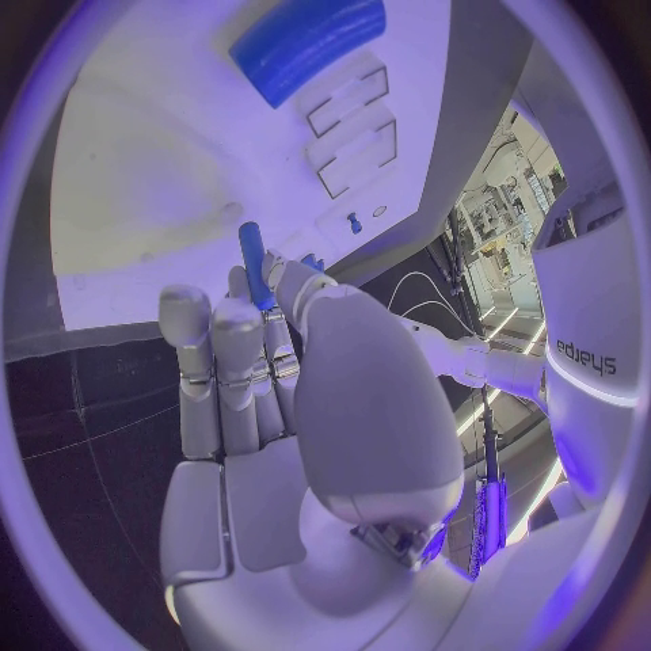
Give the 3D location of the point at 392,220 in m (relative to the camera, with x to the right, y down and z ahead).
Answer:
(0.132, -0.150, 0.292)

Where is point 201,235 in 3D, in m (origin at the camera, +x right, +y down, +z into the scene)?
(-0.105, -0.064, 0.135)

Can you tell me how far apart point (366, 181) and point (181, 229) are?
18.2 centimetres

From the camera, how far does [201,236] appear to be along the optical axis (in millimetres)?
136

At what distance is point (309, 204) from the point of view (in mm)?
173

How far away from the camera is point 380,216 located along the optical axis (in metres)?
0.254

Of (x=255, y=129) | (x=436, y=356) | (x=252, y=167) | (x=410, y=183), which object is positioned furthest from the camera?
(x=436, y=356)

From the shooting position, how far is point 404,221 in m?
0.322

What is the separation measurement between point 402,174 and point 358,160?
0.101 metres

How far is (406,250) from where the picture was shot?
53.5cm

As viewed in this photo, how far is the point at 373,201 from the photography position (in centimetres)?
20.9

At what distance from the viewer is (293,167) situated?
0.411 ft

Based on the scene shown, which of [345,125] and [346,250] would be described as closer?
[345,125]

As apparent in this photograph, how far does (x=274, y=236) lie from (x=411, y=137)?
17.1 cm

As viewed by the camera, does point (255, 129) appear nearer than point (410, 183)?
Yes

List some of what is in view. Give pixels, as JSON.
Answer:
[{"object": "small blue peg", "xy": [254, 265]}]

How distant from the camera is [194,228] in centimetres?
12.4

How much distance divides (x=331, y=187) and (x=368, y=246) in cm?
24.7
